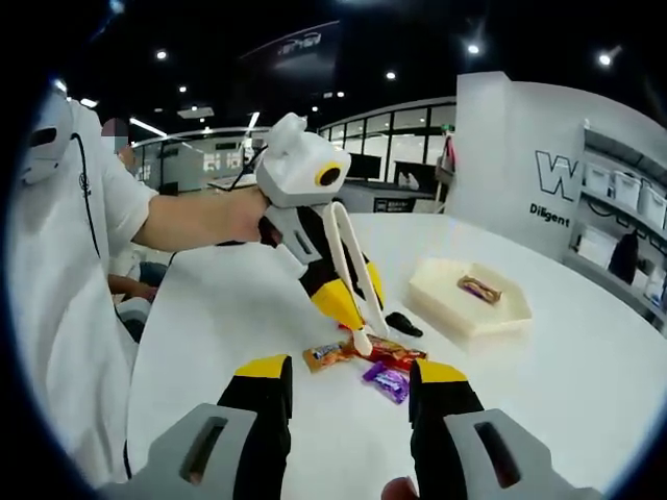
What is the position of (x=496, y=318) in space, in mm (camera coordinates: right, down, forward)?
(220, 84, 263)

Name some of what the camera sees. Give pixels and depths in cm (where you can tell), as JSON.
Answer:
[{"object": "white counter", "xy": [584, 385]}, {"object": "cream hexagonal container", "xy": [467, 297], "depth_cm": 31.8}]

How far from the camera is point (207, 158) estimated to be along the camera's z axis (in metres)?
4.065

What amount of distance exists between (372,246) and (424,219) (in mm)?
497

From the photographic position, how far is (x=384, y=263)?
432 mm

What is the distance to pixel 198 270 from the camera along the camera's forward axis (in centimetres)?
33.5

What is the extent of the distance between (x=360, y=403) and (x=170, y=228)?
29.7cm

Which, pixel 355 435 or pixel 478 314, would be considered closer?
pixel 355 435

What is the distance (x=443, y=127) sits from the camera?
2971 mm

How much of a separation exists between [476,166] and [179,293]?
2813 millimetres

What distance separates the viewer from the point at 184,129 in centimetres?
350.1

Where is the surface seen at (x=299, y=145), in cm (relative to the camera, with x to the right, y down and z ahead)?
(-4.0, -9.7, 16.4)

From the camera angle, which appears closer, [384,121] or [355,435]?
[355,435]

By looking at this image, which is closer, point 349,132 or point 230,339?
point 230,339

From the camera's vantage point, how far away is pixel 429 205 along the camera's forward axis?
253.1 cm

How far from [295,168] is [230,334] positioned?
0.615 ft

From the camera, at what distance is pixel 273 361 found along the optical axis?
0.307 feet

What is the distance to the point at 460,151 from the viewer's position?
7.324 ft
